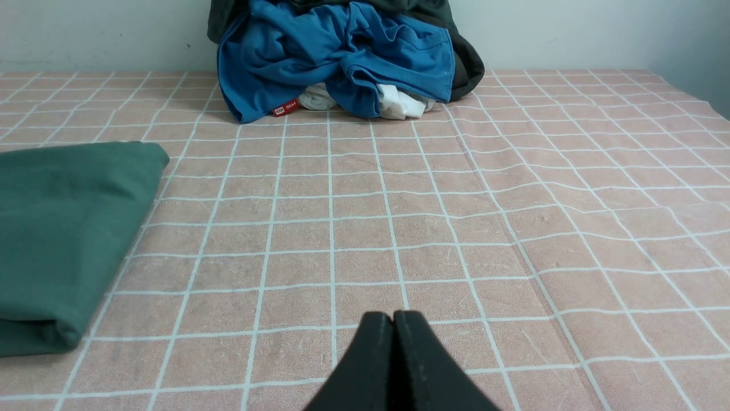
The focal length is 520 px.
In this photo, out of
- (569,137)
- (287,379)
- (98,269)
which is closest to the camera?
(287,379)

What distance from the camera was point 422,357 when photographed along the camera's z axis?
0.09 meters

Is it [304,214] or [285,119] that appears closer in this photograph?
[304,214]

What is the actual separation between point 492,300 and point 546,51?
1.759 ft

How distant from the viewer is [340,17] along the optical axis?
0.57 metres

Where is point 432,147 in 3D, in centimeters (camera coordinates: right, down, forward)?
(6.0, -7.1, 54.6)

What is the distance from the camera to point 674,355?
31.7 centimetres

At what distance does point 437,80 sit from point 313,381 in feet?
1.39

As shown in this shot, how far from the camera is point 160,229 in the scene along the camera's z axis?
407 mm

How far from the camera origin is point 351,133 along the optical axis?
1.859 feet

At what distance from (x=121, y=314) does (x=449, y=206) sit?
26.4 centimetres

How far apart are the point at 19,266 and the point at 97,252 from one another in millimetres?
43

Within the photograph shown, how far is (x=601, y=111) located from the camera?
64.3 cm

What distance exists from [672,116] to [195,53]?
2.060ft

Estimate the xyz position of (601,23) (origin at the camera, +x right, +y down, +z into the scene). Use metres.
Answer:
(0.324, -0.274, 0.745)

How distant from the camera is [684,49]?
77.5cm

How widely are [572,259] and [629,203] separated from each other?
114mm

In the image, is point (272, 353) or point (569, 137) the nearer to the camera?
point (272, 353)

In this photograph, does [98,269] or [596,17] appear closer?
[98,269]

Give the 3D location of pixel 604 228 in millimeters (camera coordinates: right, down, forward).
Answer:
(189, 11, 431)

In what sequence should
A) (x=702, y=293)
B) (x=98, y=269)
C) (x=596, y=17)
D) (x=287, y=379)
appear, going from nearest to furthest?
(x=287, y=379)
(x=98, y=269)
(x=702, y=293)
(x=596, y=17)

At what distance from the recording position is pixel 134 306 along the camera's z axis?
0.34 m

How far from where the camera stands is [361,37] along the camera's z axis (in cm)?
61.2
